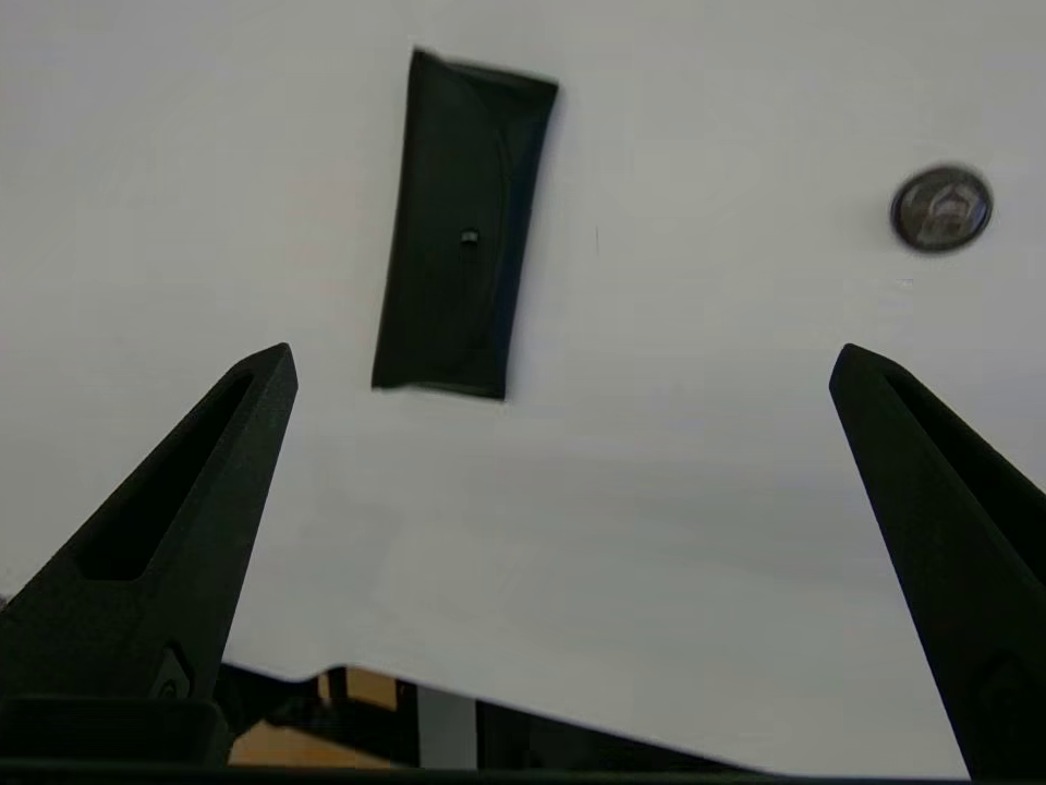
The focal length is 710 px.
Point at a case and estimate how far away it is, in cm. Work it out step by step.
Position in the image: (463, 224)
Opposite edges: (445, 391), (485, 67)
Apparent span = sqrt((485 - 445)^2 + (391 - 67)^2) = 326 px
True span ≈ 16.6 cm
Distance = focal length * true span / apparent span = 710 * 16.6 / 326 = 36.2 cm
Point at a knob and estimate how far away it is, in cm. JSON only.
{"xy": [940, 207], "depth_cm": 28.9}
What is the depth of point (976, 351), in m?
0.296
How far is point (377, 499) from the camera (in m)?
0.436
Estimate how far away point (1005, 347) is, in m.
0.292
